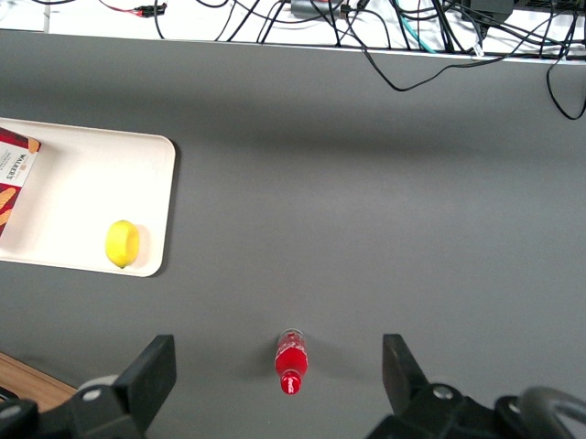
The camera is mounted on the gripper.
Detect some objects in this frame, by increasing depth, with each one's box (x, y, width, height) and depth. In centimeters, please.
red bottle: [275, 329, 34, 66], 52.0 cm
yellow lemon: [105, 220, 34, 49], 62.0 cm
red cookie box: [0, 127, 40, 108], 63.3 cm
white tray: [0, 118, 175, 159], 67.5 cm

